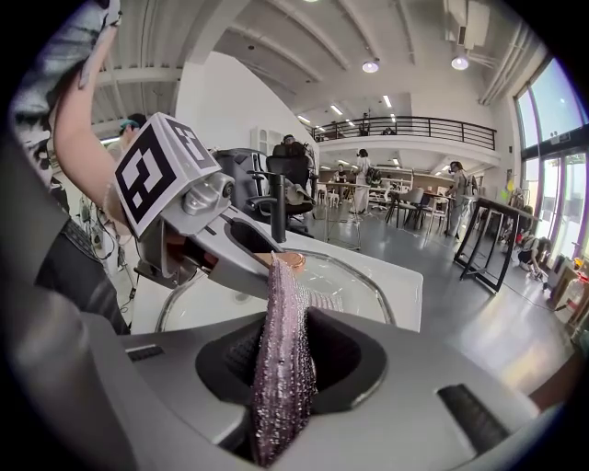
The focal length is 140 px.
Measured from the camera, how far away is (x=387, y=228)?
2206 mm

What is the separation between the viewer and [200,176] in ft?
0.264

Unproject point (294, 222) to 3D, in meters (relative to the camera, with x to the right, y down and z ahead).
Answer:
(-0.027, -0.204, 1.688)

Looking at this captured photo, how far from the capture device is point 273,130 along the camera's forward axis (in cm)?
261.9

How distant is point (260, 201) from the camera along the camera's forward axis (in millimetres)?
293

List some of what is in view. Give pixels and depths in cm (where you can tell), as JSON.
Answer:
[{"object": "silvery mesh scrubbing cloth", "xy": [282, 368]}, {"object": "handle", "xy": [291, 261]}, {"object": "lid", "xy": [354, 281], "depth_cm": 21.6}]

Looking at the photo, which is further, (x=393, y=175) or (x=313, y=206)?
(x=393, y=175)

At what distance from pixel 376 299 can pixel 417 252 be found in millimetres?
1804

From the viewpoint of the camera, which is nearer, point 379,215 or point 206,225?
point 206,225

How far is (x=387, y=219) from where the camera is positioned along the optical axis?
251.2 cm

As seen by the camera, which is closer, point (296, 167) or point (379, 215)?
point (296, 167)

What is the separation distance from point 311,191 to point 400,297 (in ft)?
4.735

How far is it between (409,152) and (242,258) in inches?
236.32

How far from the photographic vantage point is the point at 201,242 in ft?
0.283

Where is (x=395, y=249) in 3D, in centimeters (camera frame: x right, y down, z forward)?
(117.8, 13.2, 145.9)

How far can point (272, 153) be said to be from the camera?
1521mm

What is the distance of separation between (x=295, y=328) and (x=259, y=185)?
1.556 m

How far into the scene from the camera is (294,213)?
131.3 centimetres
